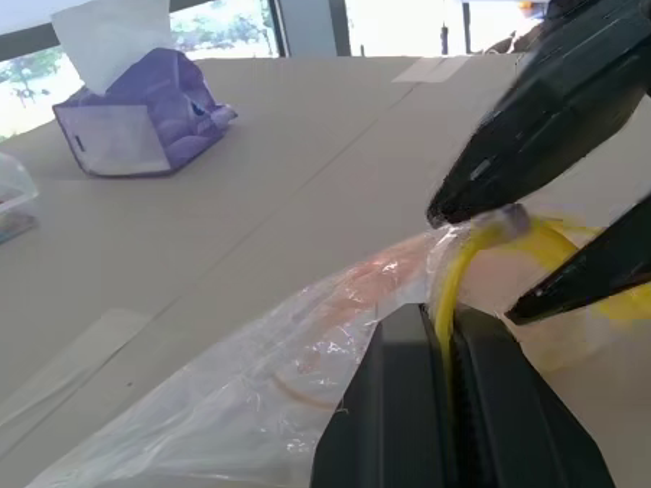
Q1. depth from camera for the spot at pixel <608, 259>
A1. 116 mm

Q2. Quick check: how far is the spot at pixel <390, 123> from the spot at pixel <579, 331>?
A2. 305 mm

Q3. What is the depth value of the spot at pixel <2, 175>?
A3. 456 mm

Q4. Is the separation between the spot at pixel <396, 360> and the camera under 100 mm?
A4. Yes

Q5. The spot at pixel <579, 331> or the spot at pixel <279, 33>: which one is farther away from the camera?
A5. The spot at pixel <279, 33>

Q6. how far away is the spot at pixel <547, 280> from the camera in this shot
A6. 118 mm

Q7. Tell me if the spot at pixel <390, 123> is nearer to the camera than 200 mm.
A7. No

